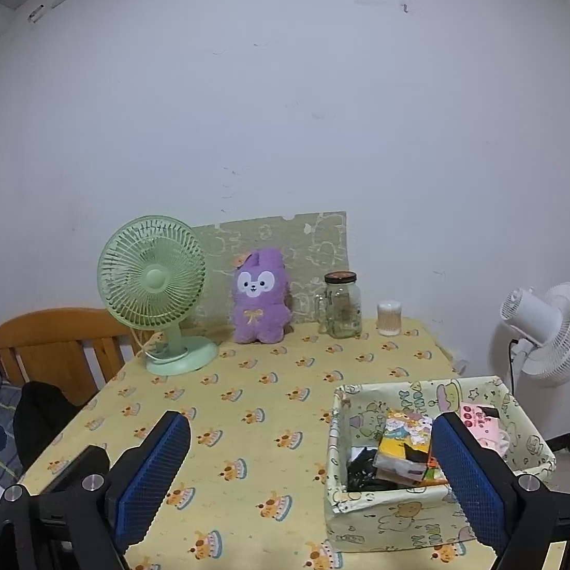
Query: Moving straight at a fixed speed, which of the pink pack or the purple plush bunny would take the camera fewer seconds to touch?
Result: The pink pack
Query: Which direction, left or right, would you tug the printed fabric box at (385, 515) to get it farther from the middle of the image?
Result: Right
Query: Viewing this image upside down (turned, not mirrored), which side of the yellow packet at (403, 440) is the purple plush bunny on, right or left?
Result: Right
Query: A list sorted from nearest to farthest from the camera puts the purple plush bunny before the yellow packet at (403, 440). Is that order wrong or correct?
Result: Wrong
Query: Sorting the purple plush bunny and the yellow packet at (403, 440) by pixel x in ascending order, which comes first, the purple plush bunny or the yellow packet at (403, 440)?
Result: The purple plush bunny
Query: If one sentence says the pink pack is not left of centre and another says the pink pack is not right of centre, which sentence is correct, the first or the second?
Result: The first
